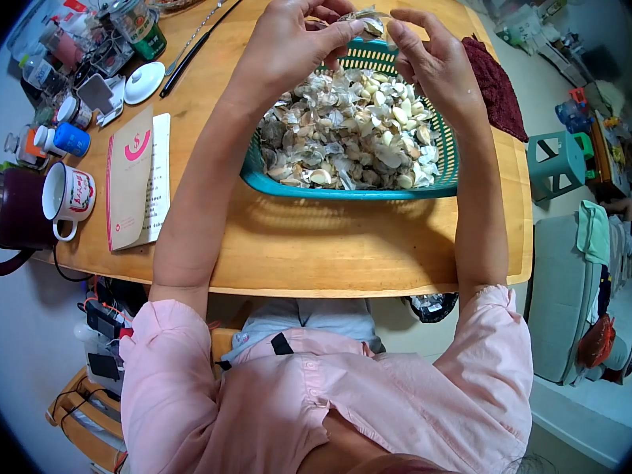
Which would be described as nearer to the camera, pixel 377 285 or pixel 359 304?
pixel 377 285

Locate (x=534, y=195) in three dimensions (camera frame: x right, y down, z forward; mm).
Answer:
(1438, -264, 1098)

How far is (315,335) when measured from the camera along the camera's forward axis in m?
0.449

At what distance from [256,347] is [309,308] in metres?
0.137

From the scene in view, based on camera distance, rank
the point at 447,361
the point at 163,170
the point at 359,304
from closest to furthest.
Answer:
the point at 447,361 < the point at 163,170 < the point at 359,304

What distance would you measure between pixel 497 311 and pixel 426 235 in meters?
0.156

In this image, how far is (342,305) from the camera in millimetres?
488

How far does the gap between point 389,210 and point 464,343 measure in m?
0.210

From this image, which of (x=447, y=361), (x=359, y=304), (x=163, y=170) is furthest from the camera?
(x=359, y=304)

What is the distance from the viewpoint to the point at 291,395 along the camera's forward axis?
0.810ft

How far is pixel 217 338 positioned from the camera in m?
0.611

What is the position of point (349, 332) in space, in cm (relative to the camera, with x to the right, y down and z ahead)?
(6.9, 20.3, 48.7)

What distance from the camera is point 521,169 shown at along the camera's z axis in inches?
13.88

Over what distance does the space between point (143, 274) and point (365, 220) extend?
0.339 metres

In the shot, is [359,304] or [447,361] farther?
[359,304]

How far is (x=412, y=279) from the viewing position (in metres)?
0.332

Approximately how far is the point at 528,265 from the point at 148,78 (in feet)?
2.661

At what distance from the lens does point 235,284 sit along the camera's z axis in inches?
12.64

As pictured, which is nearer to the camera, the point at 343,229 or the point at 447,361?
the point at 447,361

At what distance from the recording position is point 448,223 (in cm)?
33.8

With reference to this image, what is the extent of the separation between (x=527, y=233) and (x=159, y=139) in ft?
2.266

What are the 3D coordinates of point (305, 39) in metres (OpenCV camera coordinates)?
(-0.009, -0.138, 0.128)

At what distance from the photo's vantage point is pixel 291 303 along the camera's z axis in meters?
0.542
